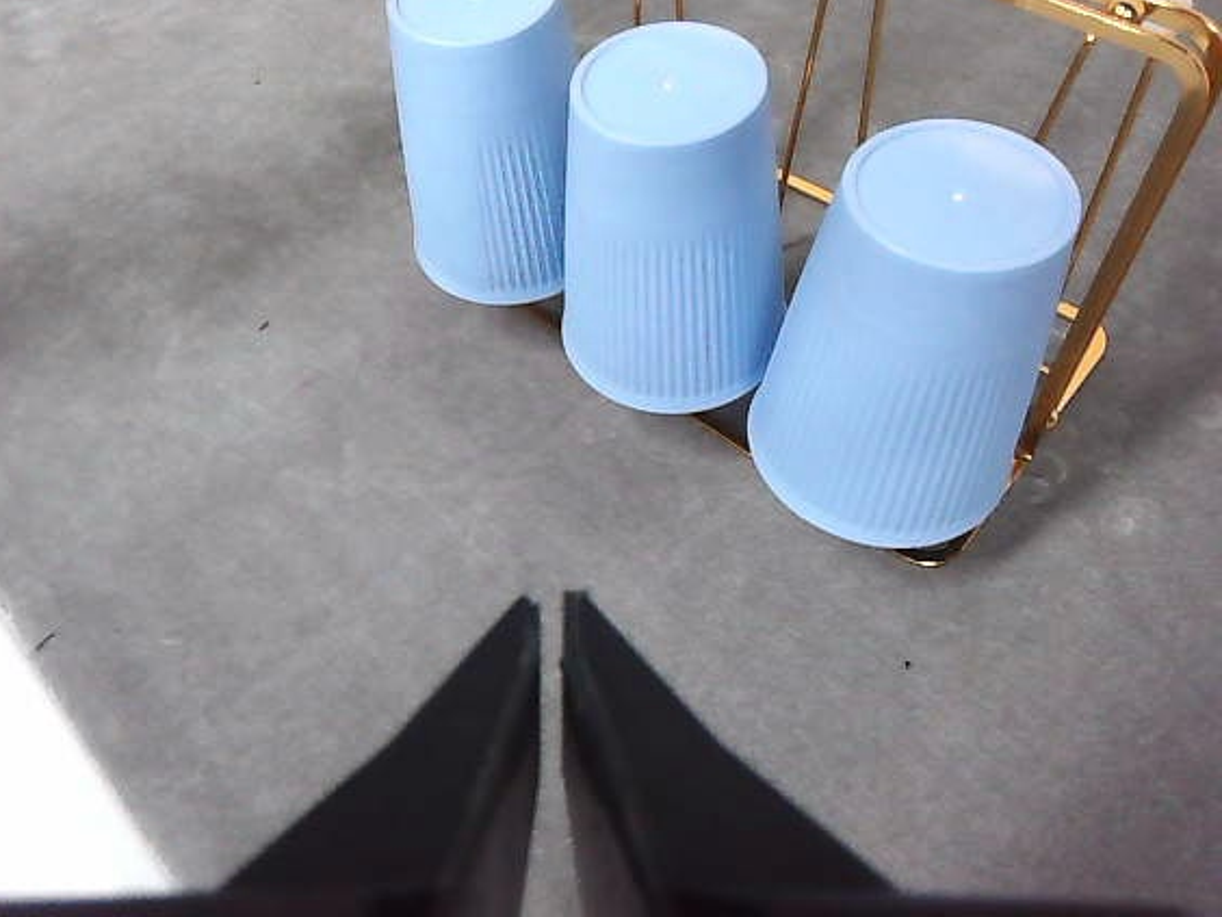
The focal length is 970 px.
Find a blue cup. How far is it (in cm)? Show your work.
Location: (891, 402)
Edges: (847, 539), (985, 123)
Apparent size = sqrt((985 - 847)^2 + (539 - 123)^2) = 438 px
Physical size ≈ 12.7 cm
Distance = focal length * physical size / apparent size = 970 * 12.7 / 438 = 28.1 cm
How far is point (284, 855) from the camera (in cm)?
7.1
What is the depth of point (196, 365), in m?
0.44
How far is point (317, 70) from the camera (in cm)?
54.8
